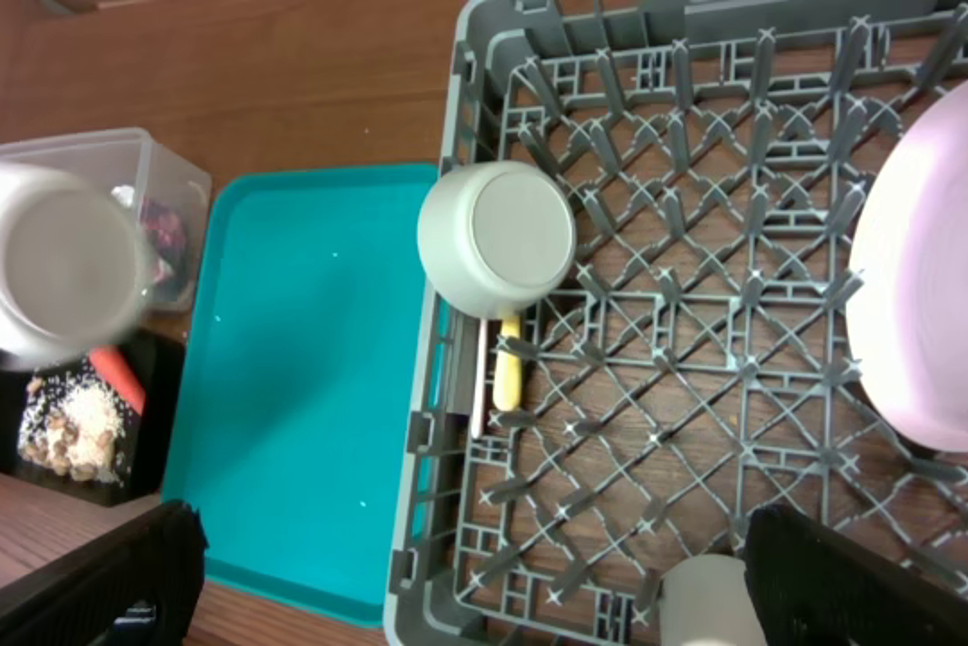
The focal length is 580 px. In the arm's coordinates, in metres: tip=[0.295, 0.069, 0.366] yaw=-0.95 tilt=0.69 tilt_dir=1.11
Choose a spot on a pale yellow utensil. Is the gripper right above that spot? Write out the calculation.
Pale yellow utensil: at (508, 365)
Spot straight below the gripper: (651, 447)
Gap right in the picture ≈ -0.103 m
Gap up in the picture ≈ 0.061 m
Picture right, in the arm's axes = (cos(yaw), sin(yaw)) = (cos(-0.95), sin(-0.95)) = (0.582, -0.813)
Picture up, in the arm's axes = (-sin(yaw), cos(yaw)) = (0.813, 0.582)
Move = gap right · picture right + gap up · picture up = -0.103 · (0.582, -0.813) + 0.061 · (0.813, 0.582) = (-0.010, 0.119) m
New position = tip + move = (0.295, 0.069) + (-0.010, 0.119) = (0.285, 0.188) m
Length of the move = √((-0.010)² + 0.119²) = 0.119 m
Lined up (within 0.02 m)? 0.119 ≥ 0.02, so no
